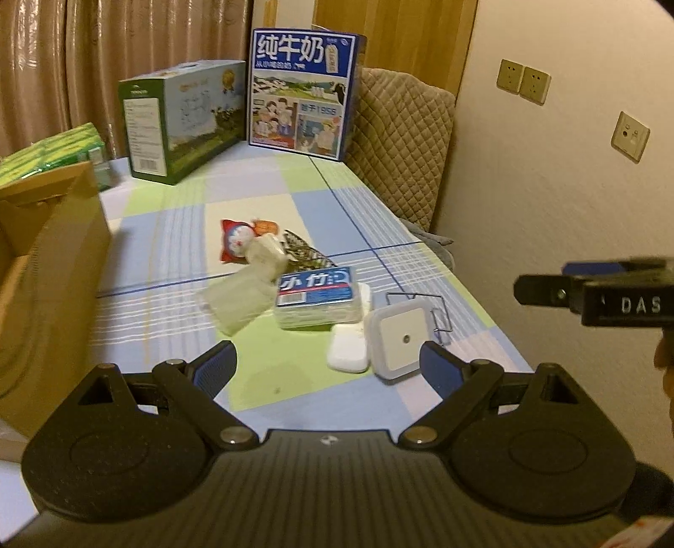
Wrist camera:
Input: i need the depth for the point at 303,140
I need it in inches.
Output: 25.1
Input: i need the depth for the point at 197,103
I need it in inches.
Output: 19.3
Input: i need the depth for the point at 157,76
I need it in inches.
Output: 15.9
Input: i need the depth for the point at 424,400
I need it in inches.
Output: 10.5
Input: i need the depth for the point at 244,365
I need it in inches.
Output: 11.0
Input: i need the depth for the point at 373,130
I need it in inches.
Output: 29.2
